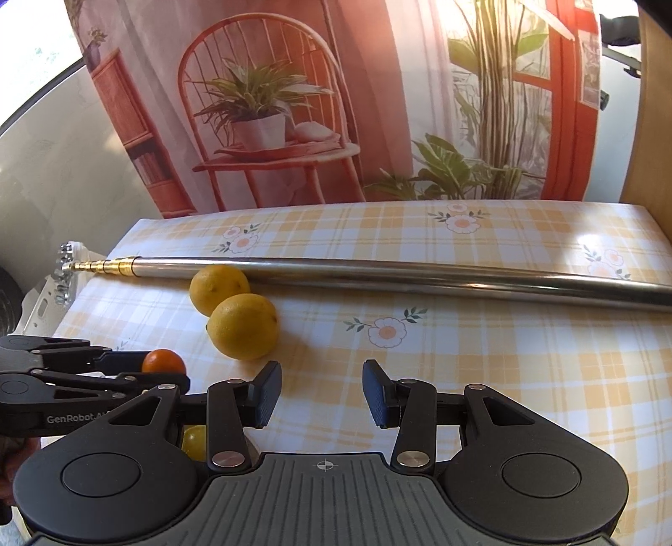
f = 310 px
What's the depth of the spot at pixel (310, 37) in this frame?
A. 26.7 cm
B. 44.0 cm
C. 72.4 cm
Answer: B
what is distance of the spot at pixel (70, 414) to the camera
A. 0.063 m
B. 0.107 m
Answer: B
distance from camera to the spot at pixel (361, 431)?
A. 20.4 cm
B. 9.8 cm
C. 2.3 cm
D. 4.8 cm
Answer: A
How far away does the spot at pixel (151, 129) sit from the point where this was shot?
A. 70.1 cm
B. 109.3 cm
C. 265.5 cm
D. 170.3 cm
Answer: A
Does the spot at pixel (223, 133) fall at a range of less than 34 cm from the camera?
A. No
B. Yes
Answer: A
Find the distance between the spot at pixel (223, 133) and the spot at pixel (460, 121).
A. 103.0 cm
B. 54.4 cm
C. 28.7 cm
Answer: B
